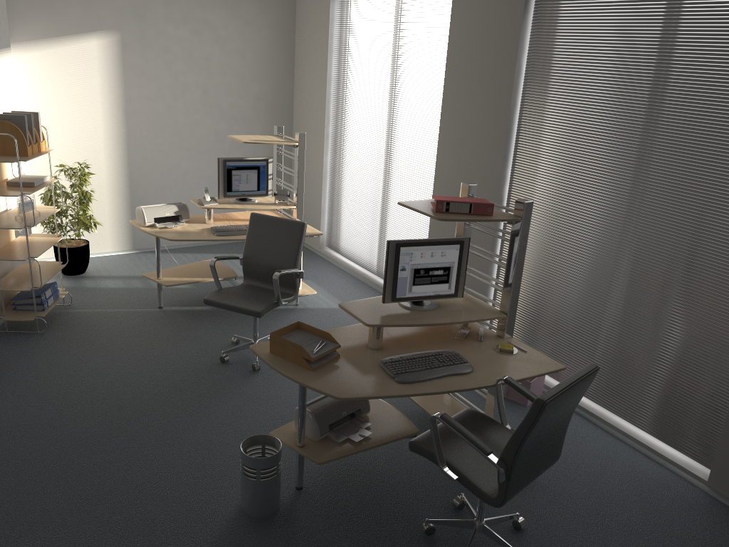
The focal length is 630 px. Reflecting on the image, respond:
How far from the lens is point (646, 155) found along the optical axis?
12.6ft

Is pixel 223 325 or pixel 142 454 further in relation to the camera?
pixel 223 325

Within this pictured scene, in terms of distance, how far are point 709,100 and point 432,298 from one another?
6.15ft

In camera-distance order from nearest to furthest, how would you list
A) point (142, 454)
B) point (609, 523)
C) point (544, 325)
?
point (609, 523)
point (142, 454)
point (544, 325)

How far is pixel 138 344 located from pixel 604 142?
373 cm

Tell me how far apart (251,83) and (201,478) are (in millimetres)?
5010

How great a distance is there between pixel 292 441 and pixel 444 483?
0.91m

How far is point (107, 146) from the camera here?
663cm

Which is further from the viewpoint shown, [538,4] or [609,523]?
[538,4]

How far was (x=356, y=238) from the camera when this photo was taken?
6.85 m

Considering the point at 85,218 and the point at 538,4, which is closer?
the point at 538,4

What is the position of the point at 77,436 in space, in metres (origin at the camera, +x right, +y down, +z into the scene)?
(-1.73, 0.98, 3.79)

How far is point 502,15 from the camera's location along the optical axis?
4589 mm

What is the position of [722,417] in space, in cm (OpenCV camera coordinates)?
(206, 83, 364)

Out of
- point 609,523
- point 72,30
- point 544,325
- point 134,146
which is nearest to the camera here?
point 609,523

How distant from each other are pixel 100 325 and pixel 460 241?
3.26m

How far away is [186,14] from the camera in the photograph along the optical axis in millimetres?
6634

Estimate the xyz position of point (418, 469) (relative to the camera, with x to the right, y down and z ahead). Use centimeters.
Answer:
(32, 115, 371)

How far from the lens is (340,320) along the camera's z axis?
569 cm

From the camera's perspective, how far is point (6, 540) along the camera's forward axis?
118 inches

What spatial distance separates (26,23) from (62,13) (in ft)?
1.10

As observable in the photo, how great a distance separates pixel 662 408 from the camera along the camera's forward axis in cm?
396

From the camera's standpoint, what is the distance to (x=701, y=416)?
3748 mm
